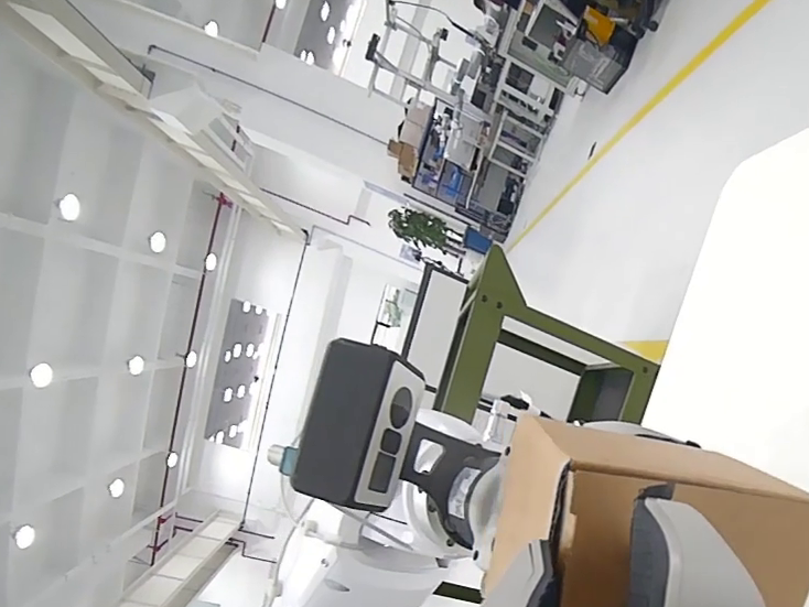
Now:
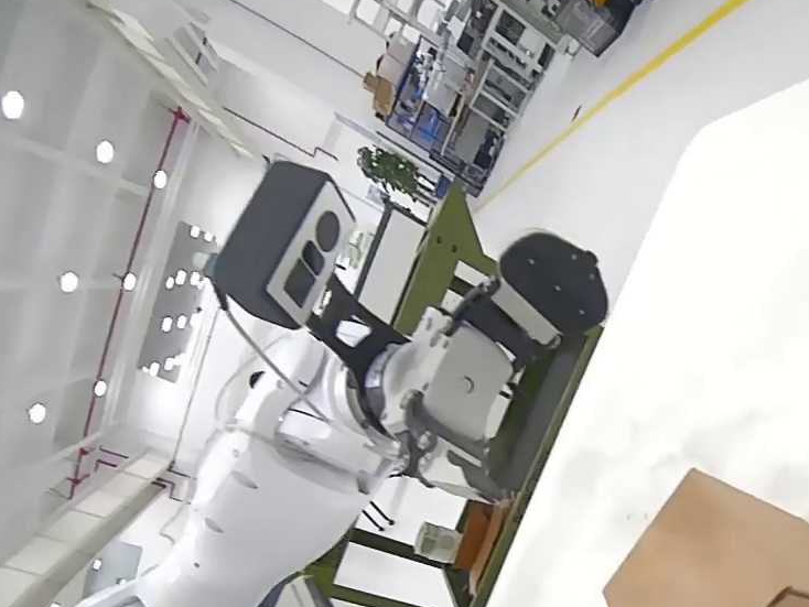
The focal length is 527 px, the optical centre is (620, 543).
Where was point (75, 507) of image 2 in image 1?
[157, 572]
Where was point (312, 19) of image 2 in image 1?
[334, 96]
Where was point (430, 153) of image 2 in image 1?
[455, 207]
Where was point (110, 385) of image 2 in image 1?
[181, 456]
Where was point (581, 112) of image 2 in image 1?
[596, 149]
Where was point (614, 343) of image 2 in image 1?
[671, 385]
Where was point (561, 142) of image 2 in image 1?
[579, 180]
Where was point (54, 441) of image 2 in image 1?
[134, 512]
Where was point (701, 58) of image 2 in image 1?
[710, 82]
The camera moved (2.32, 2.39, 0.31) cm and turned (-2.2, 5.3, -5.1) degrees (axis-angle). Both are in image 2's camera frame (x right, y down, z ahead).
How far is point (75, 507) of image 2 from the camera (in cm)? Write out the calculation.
Match in image 1: (157, 572)
Lens distortion: too large to triangulate
Estimated depth ≈ 489.3 cm
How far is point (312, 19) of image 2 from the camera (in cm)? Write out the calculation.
Match in image 1: (334, 96)
Lens distortion: too large to triangulate
Estimated depth ≈ 359.1 cm
